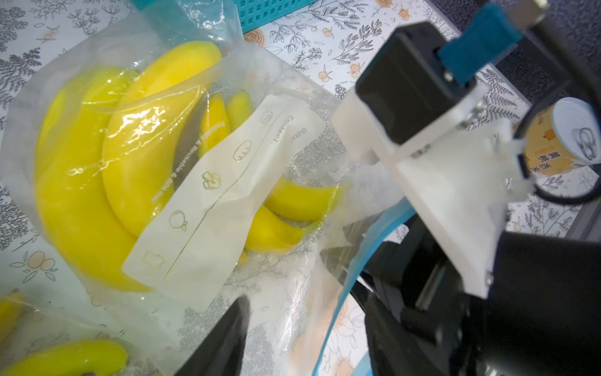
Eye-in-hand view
Q: from the fingertips, is the zip-top bag at (x=142, y=126) under 0.33 meters away
Yes or no?
A: yes
Q: For the fingers to point straight at the can at (x=550, y=146), how much horizontal and vertical travel is needed?
A: Jog 0.274 meters right and 0.019 meters up.
Q: How far is it, along the gripper's heading, from the fingertips to the can at (x=550, y=146)?
A: Approximately 0.165 meters.
